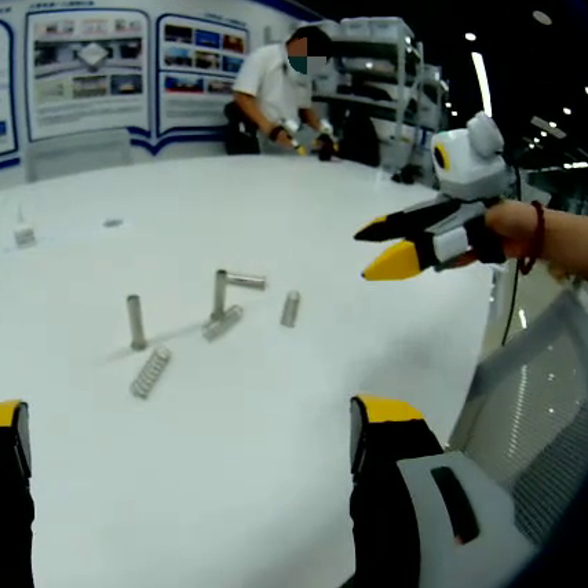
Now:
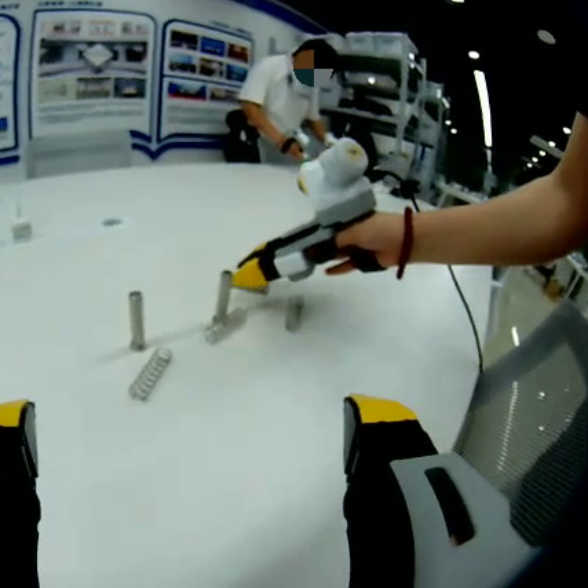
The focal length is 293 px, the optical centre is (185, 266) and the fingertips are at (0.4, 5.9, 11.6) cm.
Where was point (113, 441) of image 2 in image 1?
[116, 438]
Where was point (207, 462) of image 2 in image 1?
[205, 456]
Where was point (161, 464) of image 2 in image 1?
[161, 459]
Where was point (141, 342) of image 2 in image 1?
[141, 342]
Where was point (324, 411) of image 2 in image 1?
[320, 405]
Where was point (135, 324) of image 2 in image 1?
[134, 325]
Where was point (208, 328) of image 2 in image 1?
[206, 326]
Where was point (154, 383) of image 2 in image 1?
[154, 381]
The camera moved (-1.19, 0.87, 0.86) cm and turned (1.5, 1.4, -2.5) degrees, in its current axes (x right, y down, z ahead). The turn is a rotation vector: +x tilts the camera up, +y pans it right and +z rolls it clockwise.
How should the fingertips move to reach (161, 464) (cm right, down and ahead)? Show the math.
Match in image 1: (161, 459)
Lens distortion: too large to triangulate
Estimated depth: about 16.3 cm
Right of the camera: about -1.6 cm
Down from the camera: about 13.3 cm
From the fingertips = (right, down, depth) - fingertips = (-1.6, 13.3, 16.3) - (0.4, 5.9, 11.6) = (-2.0, 7.4, 4.7) cm
Between the fingers? no
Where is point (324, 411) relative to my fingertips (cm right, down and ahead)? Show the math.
Match in image 1: (320, 405)
Lens distortion: too large to triangulate
Estimated depth: about 20.0 cm
Right of the camera: about 11.4 cm
Down from the camera: about 11.9 cm
From the fingertips = (right, down, depth) - fingertips = (11.4, 11.9, 20.0) - (0.4, 5.9, 11.6) = (11.0, 6.0, 8.4) cm
Between the fingers? no
